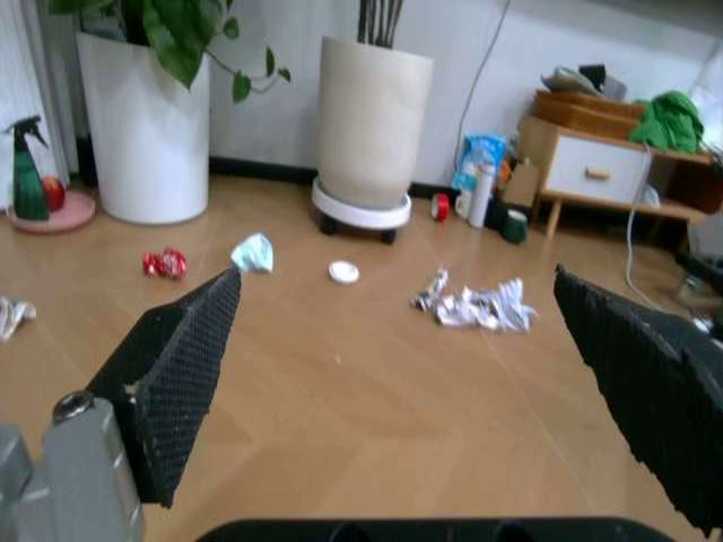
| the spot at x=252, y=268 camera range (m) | 1.1 |
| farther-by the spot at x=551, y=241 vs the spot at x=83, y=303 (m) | 0.9 |
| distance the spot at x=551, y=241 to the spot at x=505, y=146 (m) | 0.4 |
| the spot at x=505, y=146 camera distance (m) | 1.7 |
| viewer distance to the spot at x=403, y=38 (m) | 1.6 |
